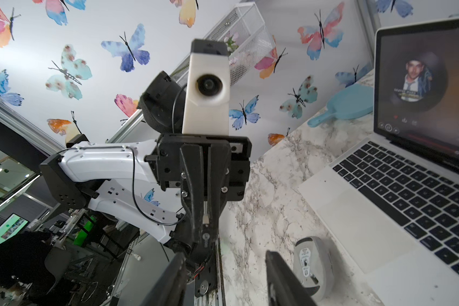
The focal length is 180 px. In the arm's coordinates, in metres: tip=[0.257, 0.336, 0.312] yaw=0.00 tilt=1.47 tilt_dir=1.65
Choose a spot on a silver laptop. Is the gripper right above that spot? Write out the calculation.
Silver laptop: at (394, 198)
Spot straight below the gripper: below the picture
Error right in the picture ~ 0.157 m
Error up in the picture ~ 0.185 m
Picture right, in the arm's axes = (cos(yaw), sin(yaw)) = (cos(0.00), sin(0.00)) = (1.000, 0.000)
Picture up, in the arm's axes = (-sin(yaw), cos(yaw)) = (0.000, 1.000)
Move = error right * picture right + error up * picture up = 0.157 * (1.000, 0.000) + 0.185 * (0.000, 1.000) = (0.157, 0.185) m
New position = tip + move = (0.257, 0.336) + (0.157, 0.185) = (0.414, 0.521) m
Length of the move = sqrt(0.157**2 + 0.185**2) = 0.243 m
Lined up (within 0.02 m)? 0.243 >= 0.02, so no
